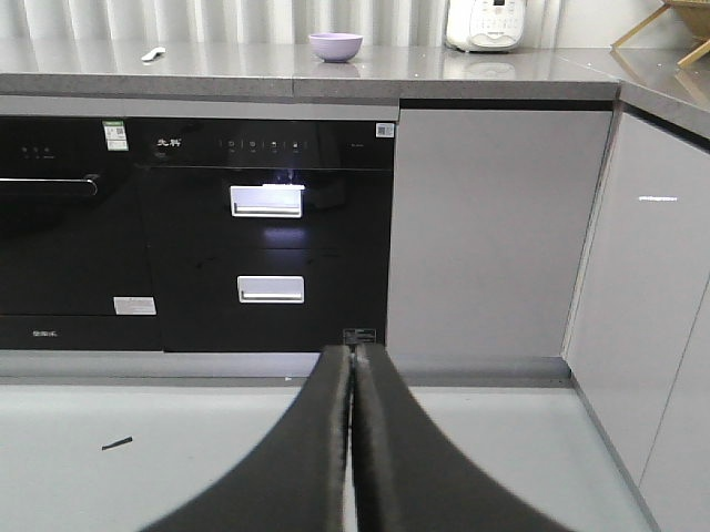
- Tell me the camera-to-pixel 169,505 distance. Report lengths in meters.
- Estimated at 1.17 m.
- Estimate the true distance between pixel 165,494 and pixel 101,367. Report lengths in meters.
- Somewhere around 0.46 m.
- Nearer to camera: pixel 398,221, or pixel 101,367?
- That would be pixel 398,221.
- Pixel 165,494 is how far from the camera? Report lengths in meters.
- About 1.19 m from the camera.
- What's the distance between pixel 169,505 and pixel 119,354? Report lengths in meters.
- Looks like 0.46 m.
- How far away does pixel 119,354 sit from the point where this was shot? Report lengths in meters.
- The depth is 1.47 m.
